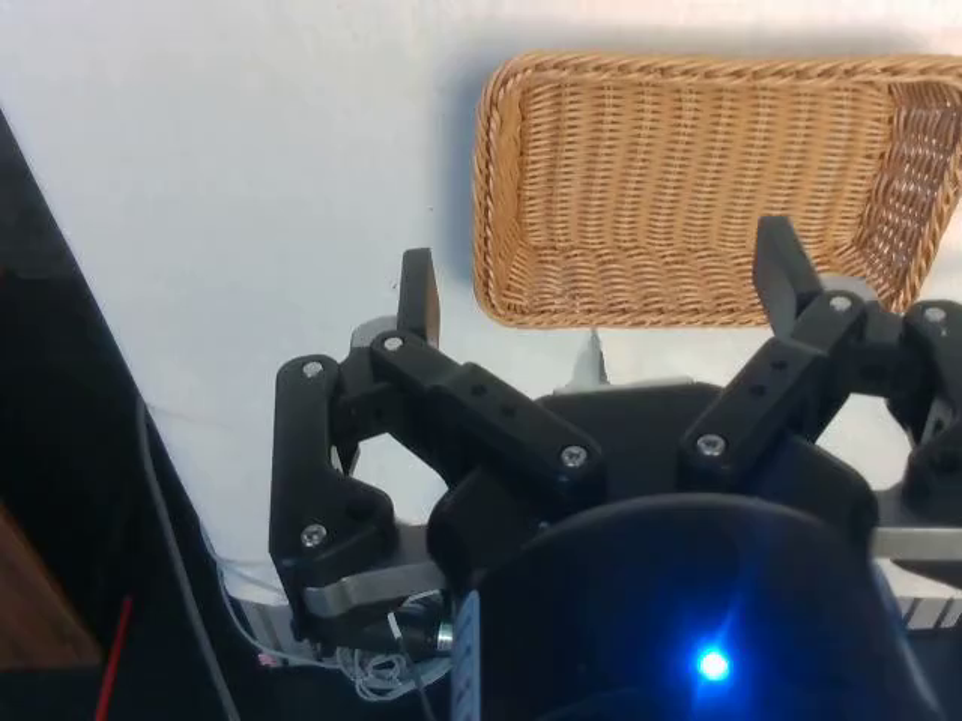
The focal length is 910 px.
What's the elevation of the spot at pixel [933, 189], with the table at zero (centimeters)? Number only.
4.4

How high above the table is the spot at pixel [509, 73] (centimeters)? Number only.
6.1

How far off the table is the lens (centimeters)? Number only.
52.7

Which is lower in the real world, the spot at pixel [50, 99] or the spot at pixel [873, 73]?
spot at pixel [50, 99]

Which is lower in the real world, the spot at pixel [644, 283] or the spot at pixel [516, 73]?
spot at pixel [644, 283]

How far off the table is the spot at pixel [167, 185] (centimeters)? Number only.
0.0

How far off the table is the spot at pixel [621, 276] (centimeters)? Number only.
2.8

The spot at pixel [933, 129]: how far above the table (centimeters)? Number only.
2.7

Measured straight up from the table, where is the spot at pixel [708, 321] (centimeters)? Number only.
6.2

